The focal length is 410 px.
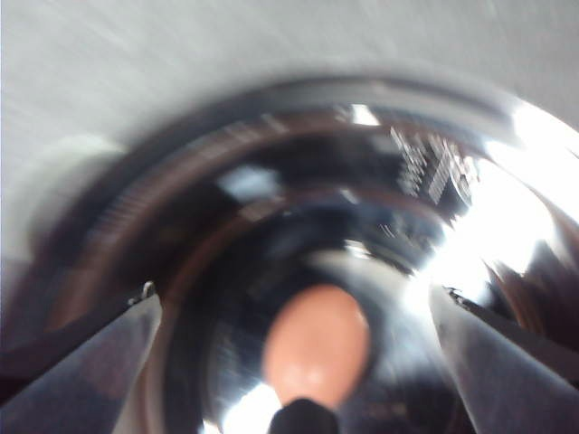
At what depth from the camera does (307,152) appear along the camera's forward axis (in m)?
0.186

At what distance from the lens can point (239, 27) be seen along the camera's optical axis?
35.6 centimetres

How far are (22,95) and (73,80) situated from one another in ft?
0.164

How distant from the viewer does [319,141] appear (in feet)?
0.589

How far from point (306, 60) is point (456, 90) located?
0.205m

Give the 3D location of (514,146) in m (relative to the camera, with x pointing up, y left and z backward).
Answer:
(0.024, -0.076, -0.143)

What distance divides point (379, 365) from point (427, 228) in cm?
8.0

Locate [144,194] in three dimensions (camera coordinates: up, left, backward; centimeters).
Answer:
(0.9, 6.5, -17.3)

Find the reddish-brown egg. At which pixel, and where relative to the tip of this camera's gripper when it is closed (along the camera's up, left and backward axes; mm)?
(317, 344), offset (-28, -9, -38)

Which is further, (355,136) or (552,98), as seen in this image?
(552,98)

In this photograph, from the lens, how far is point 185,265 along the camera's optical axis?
0.666 ft

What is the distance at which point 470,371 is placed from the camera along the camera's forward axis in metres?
0.110

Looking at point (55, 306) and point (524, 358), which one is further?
point (55, 306)

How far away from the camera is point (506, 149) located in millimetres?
148

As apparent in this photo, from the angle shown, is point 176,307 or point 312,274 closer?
point 176,307

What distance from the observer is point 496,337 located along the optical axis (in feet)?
0.326

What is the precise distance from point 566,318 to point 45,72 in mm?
432

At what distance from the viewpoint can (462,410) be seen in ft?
0.650
